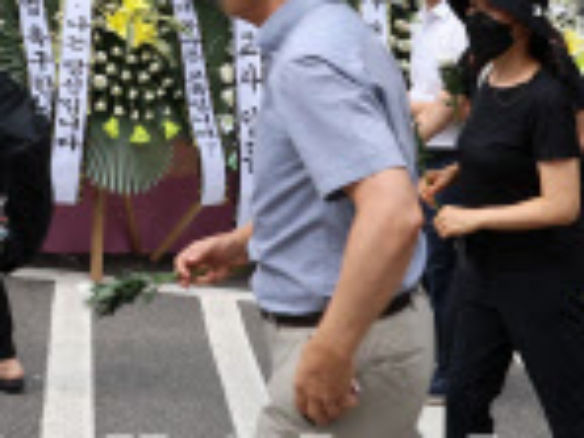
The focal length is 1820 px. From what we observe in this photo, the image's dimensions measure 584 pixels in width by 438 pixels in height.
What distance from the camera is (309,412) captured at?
2982 millimetres

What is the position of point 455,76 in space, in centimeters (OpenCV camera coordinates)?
(50, -44, 562)

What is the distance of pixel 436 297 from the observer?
6.19 meters

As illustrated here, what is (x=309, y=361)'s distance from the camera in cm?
290

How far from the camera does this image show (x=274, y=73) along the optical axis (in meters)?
2.99

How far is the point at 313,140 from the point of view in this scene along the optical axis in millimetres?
2916

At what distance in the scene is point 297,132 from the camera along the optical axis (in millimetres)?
2949

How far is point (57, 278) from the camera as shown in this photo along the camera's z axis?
28.2 feet

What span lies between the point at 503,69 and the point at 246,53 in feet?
13.1

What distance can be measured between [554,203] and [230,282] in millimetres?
4395

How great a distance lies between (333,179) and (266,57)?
0.28 meters

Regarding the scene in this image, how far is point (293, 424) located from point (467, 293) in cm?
171

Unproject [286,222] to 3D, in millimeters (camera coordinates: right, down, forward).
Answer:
(-11, 6, 3099)

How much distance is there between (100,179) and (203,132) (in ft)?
1.74

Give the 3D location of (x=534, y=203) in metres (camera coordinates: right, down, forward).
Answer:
(0.57, -0.04, 4.35)

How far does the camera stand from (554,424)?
459 cm

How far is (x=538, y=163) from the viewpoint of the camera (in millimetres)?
4399

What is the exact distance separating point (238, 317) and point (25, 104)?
3.53 meters
